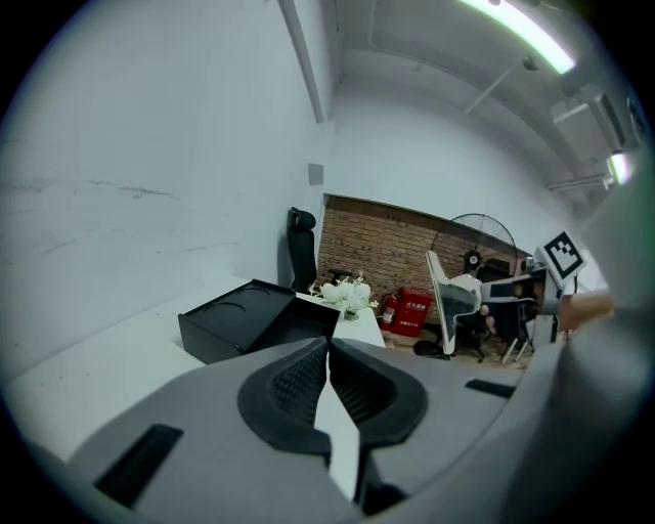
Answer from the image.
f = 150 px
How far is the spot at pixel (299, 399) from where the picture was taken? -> 2.5 inches
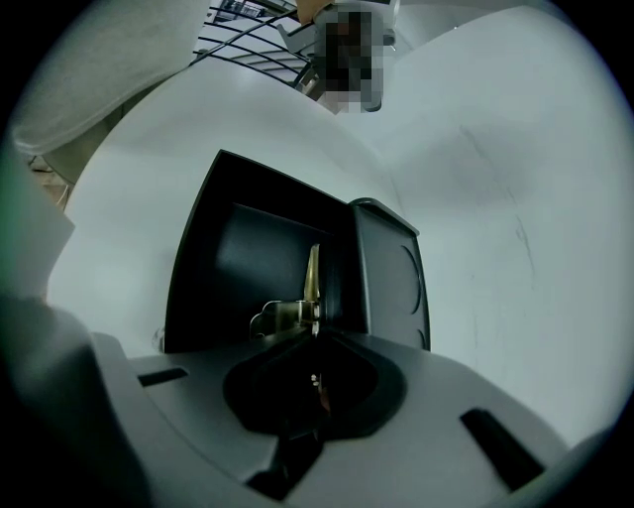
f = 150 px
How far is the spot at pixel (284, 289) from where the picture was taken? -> 5.5 inches
